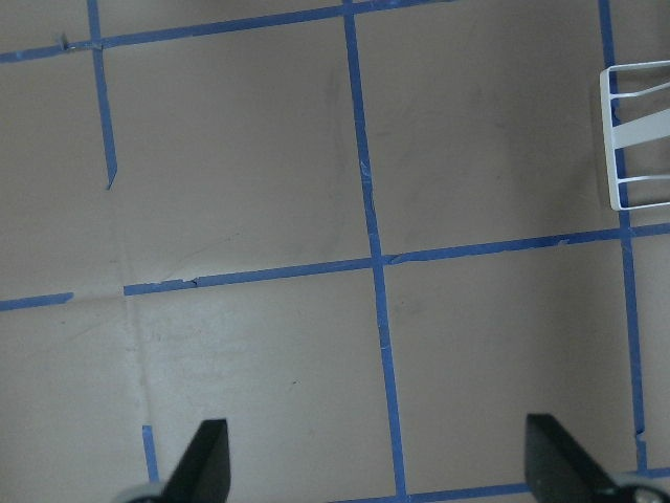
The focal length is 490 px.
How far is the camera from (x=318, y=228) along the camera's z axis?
0.471m

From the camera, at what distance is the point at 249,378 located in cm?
48.1

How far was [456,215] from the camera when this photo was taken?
1.529 feet

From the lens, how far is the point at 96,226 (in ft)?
1.562

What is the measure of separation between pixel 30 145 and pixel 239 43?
0.226 m

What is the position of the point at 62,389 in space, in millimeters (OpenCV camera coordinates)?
(-276, 138, 487)

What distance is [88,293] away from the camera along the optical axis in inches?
18.92

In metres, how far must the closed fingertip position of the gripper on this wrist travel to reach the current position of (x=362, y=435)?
0.345

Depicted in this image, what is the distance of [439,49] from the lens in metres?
0.457

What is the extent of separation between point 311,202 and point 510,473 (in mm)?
330

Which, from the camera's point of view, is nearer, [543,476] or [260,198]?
[543,476]

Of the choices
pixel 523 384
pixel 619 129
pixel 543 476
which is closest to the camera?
pixel 543 476

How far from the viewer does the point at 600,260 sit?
465 millimetres

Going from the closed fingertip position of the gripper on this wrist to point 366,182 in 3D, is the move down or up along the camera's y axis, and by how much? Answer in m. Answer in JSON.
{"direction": "up", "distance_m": 0.124}

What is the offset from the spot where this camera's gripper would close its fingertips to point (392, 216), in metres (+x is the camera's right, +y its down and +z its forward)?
(0.041, -0.091, 0.308)

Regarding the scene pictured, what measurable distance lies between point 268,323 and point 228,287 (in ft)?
0.171

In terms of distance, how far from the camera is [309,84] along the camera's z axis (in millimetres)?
462

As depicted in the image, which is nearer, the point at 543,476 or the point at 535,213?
the point at 543,476

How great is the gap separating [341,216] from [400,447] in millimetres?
235

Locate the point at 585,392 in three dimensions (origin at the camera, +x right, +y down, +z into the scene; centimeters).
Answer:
(24.2, 13.7, 47.3)

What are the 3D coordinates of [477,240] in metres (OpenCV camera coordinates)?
(0.135, -0.011, 0.467)

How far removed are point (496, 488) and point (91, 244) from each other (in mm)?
466

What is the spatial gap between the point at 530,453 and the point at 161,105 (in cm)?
44.3

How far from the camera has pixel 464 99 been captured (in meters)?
0.459

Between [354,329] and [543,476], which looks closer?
[543,476]

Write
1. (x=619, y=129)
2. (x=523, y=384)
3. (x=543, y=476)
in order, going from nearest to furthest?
(x=543, y=476)
(x=619, y=129)
(x=523, y=384)

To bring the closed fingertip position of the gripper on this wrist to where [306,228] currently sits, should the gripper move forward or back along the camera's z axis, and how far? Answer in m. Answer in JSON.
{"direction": "forward", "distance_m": 0.311}
